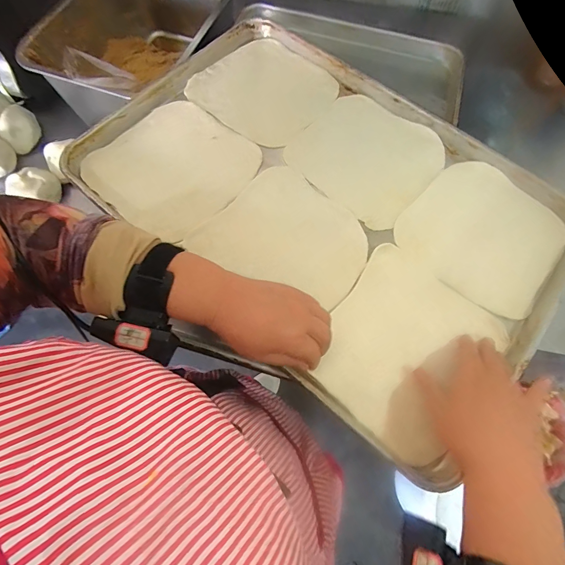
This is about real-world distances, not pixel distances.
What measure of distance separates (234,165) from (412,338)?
0.328 meters

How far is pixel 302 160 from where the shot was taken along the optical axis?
45.6 cm

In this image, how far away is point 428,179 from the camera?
0.443m

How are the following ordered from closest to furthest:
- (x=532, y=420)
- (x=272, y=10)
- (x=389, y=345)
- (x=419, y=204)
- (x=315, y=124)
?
(x=532, y=420)
(x=389, y=345)
(x=419, y=204)
(x=315, y=124)
(x=272, y=10)

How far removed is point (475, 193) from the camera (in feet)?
1.444

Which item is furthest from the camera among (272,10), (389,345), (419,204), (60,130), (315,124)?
(60,130)

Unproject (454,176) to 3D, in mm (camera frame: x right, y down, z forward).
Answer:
(247, -151, 447)

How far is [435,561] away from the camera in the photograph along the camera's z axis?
0.238m

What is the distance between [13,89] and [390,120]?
688mm

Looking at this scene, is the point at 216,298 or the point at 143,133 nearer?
the point at 216,298

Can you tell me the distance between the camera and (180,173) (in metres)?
0.455

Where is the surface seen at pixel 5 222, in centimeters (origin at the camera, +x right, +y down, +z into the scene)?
(-21.1, -4.6, 25.9)

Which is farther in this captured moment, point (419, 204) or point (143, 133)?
point (143, 133)

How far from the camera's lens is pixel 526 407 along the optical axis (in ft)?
0.939

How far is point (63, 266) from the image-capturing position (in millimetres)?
268

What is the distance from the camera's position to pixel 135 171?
1.510 ft

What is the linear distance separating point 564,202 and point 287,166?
37.3 cm

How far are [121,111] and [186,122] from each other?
0.087 metres

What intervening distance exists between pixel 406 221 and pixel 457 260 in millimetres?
81

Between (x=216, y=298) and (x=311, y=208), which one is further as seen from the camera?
(x=311, y=208)

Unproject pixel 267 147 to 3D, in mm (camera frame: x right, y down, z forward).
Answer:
(-21, -197, 469)

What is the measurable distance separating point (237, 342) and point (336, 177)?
0.912 ft

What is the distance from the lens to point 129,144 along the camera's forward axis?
0.478 meters
